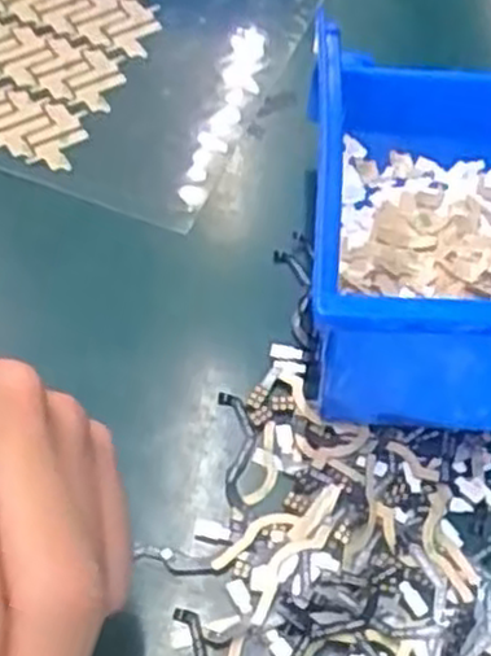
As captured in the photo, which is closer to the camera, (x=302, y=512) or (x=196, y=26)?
(x=302, y=512)

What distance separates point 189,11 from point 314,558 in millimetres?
254

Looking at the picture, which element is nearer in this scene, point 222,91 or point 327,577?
point 327,577

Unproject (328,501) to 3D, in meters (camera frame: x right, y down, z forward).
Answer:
(0.026, 0.054, 0.282)

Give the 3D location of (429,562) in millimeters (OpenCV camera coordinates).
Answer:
(56, 71, 273)

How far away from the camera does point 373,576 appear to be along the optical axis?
0.27 metres

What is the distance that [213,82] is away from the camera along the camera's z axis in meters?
0.39

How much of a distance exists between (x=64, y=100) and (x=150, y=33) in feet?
0.17

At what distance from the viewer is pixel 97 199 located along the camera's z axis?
356 millimetres

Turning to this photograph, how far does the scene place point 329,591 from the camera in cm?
26.6

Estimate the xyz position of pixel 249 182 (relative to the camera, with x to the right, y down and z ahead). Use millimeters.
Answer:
(1, -55, 368)

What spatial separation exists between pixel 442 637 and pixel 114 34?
11.04 inches

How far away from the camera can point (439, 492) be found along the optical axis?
28.6 cm

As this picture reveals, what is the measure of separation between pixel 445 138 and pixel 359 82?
0.124 ft

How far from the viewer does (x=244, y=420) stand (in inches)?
11.93

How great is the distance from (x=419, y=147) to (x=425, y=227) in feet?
0.12

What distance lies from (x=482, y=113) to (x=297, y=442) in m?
0.14

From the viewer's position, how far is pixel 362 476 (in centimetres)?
28.7

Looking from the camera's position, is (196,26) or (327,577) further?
(196,26)

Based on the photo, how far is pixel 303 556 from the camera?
0.892ft

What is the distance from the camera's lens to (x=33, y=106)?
38.1cm
